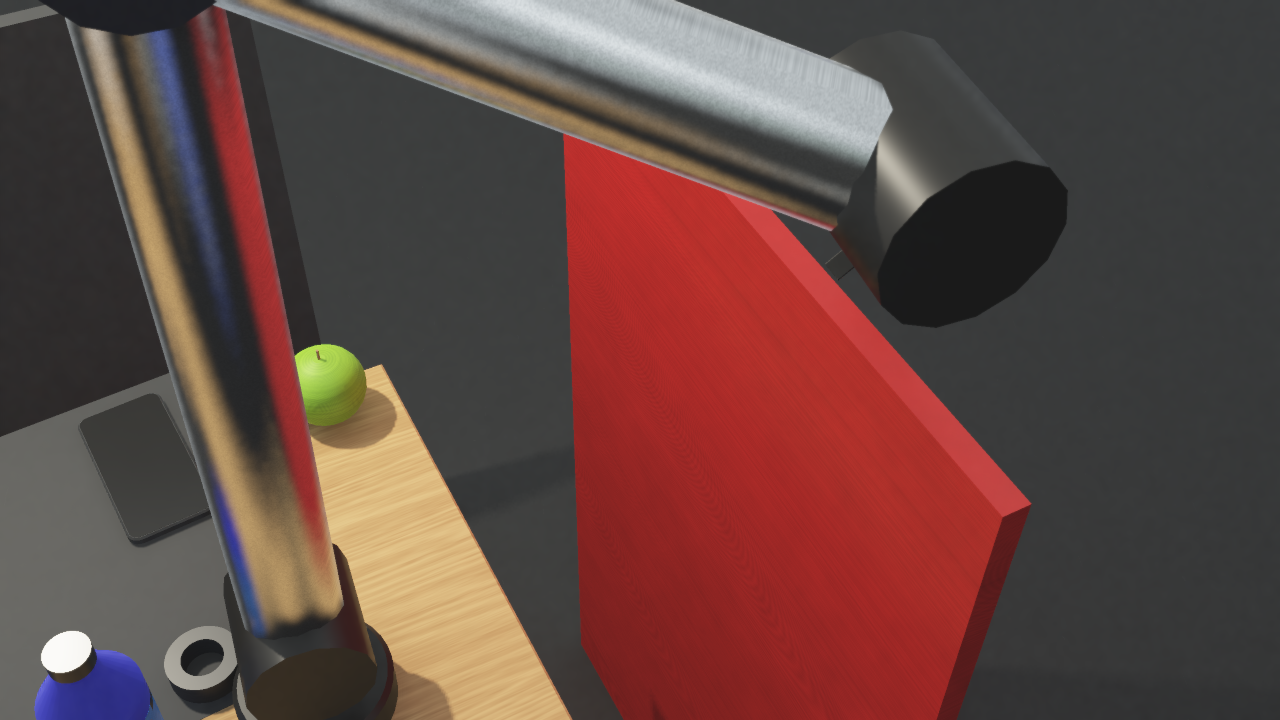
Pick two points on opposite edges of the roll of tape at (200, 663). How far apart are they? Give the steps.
Real span ≈ 5.8 cm
Endpoints: (193, 629), (208, 701)
Apparent span = sqrt((208 - 193)^2 + (701 - 629)^2) = 74 px
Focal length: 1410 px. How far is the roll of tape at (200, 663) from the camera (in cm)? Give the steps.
Depth = focal length * real span / apparent span = 1410 * 5.8 / 74 = 110.5 cm
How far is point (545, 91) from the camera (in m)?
0.575
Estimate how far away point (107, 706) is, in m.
0.895
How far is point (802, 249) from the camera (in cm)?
92.8
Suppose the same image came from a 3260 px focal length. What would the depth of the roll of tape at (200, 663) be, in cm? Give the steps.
Depth = focal length * real span / apparent span = 3260 * 5.8 / 74 = 255.5 cm
